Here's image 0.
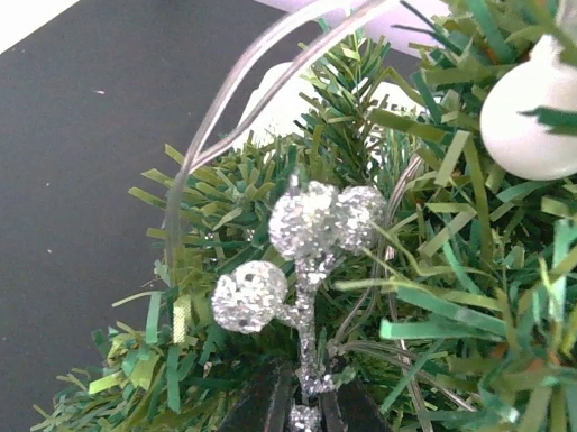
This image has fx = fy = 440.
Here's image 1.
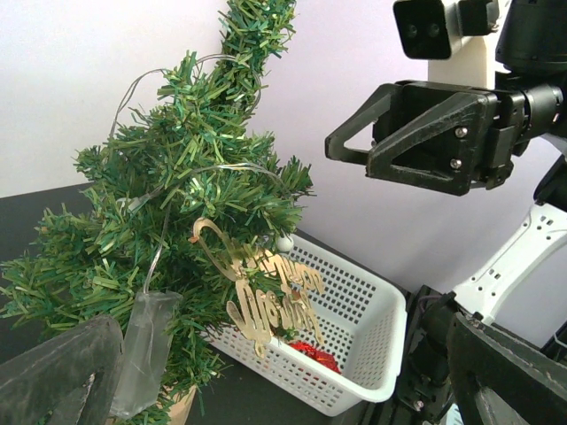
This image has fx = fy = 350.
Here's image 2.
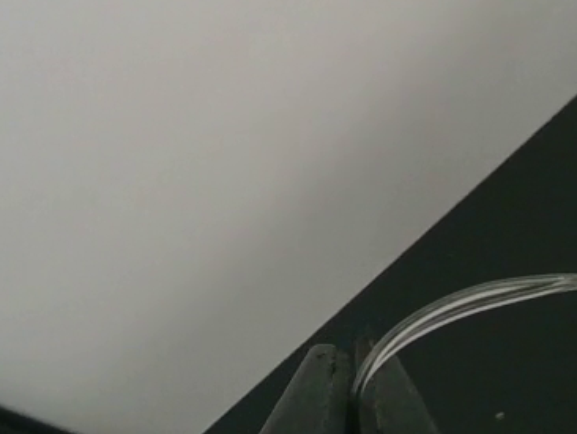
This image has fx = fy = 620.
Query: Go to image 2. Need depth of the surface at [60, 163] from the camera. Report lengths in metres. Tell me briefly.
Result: Close to 0.457 m.
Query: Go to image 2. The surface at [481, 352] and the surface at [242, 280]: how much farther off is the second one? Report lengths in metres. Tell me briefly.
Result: About 0.081 m.
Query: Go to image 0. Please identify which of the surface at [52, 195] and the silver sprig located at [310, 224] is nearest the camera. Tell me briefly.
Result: The silver sprig located at [310, 224], I think.
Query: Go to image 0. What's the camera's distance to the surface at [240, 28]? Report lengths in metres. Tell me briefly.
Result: It's 0.669 m away.
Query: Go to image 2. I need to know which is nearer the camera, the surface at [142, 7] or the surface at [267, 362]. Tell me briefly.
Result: Should be the surface at [142, 7].
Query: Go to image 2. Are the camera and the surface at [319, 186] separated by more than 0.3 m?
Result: yep
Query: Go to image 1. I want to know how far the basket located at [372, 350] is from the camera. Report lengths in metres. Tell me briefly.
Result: About 0.513 m.
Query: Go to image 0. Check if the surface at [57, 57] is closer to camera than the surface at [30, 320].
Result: nope
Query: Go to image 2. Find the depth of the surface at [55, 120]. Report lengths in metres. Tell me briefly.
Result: Close to 0.439 m.
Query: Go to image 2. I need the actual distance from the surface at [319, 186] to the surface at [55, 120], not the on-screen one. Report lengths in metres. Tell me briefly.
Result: The distance is about 0.209 m.
